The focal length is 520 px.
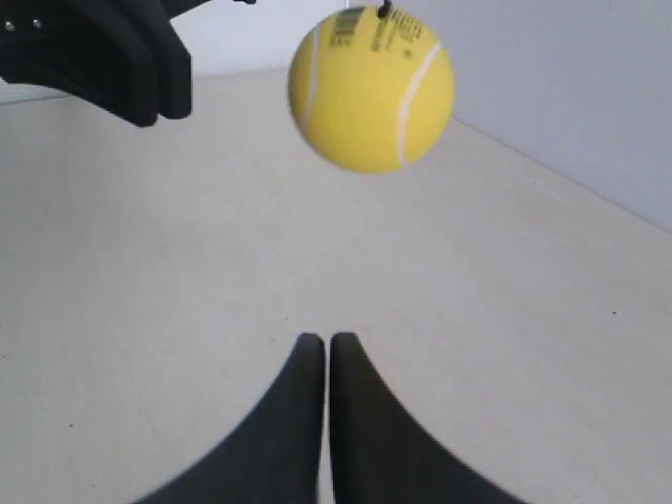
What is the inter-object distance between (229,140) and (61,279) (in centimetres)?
29.0

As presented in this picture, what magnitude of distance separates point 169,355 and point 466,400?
19.0cm

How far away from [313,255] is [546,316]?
186 mm

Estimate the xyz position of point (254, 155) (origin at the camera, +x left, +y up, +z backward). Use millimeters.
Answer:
(93, 87, -600)

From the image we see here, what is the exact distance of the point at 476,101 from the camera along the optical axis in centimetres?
67.0

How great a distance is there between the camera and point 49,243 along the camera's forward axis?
1.455 ft

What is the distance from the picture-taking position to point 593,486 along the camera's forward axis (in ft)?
0.884

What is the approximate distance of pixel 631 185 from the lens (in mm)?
508

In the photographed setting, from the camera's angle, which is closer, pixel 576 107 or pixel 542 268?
pixel 542 268

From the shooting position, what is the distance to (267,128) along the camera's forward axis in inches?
26.46

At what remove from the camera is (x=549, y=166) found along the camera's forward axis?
1.935 ft

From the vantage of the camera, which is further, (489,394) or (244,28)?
(244,28)

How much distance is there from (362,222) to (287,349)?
0.173 metres

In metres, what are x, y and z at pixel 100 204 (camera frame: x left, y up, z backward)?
(0.225, 0.025, -0.499)

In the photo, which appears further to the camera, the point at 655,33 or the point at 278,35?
the point at 278,35

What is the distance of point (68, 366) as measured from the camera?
1.083 ft

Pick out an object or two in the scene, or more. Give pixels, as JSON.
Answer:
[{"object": "ball", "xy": [370, 86]}]

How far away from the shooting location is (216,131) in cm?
65.9
